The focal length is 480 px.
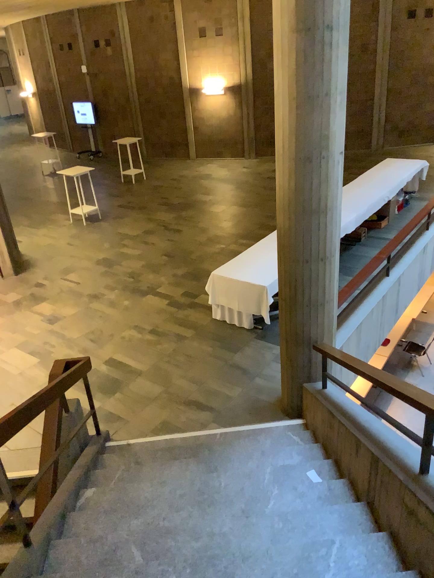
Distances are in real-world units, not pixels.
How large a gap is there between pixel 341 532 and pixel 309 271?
204 centimetres

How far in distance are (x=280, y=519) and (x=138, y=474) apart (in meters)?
1.36

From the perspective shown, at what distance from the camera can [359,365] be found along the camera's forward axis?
10.2ft

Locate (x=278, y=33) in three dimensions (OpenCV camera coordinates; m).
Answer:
(0.42, -1.69, 3.27)

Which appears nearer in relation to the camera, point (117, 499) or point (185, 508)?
point (185, 508)

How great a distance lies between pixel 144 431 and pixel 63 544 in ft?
6.12

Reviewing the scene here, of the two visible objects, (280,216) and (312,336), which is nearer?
(280,216)

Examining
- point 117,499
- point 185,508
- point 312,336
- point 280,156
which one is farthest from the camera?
point 312,336

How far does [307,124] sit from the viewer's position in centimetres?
355

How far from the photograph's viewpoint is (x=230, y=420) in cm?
487

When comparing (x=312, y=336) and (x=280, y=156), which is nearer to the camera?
(x=280, y=156)

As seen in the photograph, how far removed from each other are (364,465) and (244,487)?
2.87 feet

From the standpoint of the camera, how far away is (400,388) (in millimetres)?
2535

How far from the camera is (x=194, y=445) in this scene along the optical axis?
14.1 feet

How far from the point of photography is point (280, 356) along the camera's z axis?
4.60 metres

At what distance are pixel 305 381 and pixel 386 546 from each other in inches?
79.7

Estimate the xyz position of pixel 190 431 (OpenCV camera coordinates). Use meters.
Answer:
(-0.25, 1.45, 4.70)

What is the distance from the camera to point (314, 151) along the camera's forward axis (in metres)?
3.63

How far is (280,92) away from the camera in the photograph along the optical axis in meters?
3.46

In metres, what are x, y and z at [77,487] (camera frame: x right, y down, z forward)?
(-1.04, 1.54, 3.62)

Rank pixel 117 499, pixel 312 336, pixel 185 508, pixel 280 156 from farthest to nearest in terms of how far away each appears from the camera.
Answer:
pixel 312 336 > pixel 280 156 > pixel 117 499 > pixel 185 508

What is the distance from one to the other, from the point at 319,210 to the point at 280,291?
0.85 m

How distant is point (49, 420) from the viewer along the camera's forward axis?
3633 millimetres
